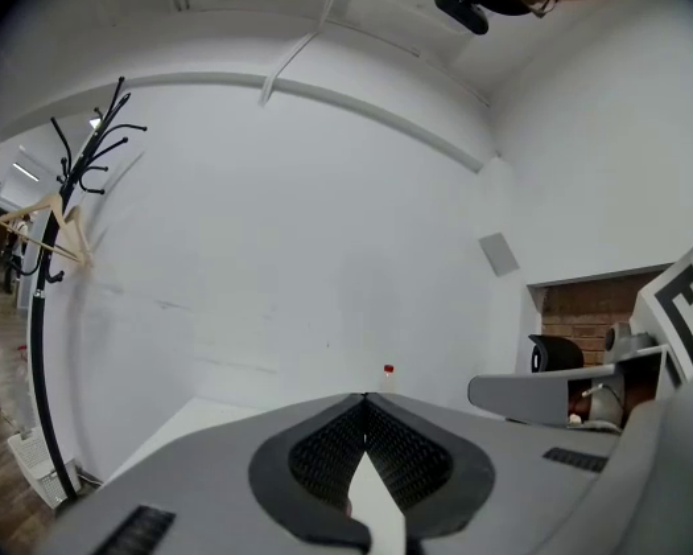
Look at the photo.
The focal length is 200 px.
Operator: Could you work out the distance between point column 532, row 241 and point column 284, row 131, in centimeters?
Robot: ~137.6 centimeters.
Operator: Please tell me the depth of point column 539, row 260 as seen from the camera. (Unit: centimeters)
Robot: ~76.8 centimeters.
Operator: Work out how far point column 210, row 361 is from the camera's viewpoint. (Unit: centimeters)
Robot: ~59.6 centimeters.
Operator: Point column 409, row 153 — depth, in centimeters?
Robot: ~94.9 centimeters.
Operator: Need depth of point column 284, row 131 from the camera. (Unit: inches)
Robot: ~31.7 inches.
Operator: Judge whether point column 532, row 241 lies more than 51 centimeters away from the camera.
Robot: Yes.
